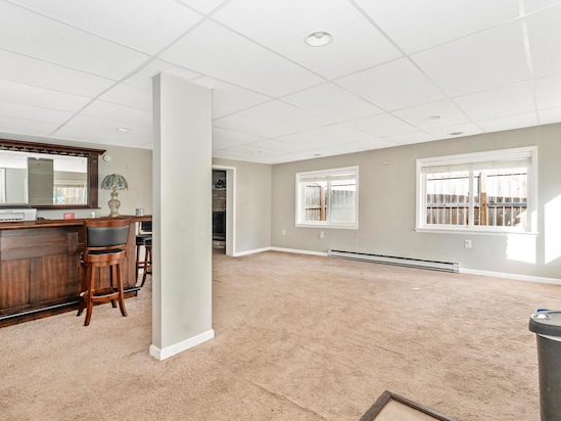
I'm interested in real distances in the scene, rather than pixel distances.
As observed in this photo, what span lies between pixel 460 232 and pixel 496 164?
48.4 inches

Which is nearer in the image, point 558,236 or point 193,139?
point 193,139

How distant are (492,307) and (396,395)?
240cm

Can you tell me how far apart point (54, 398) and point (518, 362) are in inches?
129

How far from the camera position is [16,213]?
14.0ft

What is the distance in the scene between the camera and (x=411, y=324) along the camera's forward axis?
122 inches

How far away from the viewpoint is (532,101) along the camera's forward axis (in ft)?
11.3

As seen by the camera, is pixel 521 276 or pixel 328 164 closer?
pixel 521 276

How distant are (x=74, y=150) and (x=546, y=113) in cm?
681

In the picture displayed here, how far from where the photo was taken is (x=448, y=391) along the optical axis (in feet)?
6.52

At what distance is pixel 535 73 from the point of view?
2672 mm

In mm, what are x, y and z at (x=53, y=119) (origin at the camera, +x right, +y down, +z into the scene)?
(-2803, -1127, 3702)

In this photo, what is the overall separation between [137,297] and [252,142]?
3019 millimetres

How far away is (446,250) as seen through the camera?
17.9 feet

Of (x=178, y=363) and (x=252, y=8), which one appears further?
(x=178, y=363)

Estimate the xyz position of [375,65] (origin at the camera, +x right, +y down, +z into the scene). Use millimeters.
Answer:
(743, -1133, 2438)

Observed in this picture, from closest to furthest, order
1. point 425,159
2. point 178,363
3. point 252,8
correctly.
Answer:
point 252,8
point 178,363
point 425,159

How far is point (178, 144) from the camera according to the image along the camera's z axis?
2.45 m

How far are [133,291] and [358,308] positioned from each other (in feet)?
9.34

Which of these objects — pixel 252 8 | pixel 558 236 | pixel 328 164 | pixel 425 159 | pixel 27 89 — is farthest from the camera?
pixel 328 164

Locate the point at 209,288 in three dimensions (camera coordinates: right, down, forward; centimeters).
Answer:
(-64, 71, 271)

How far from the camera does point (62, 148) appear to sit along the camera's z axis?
483 centimetres

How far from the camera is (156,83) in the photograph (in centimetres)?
246
